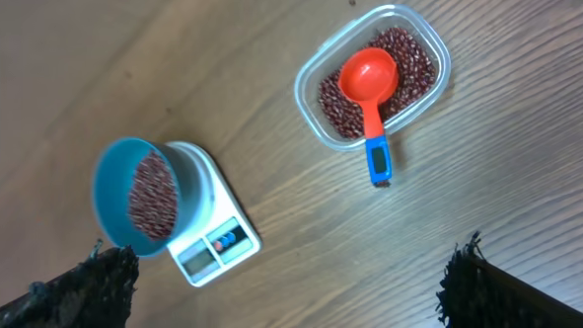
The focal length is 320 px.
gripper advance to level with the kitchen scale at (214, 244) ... 0.314 m
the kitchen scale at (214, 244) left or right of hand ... Left
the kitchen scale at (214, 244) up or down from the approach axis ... Down
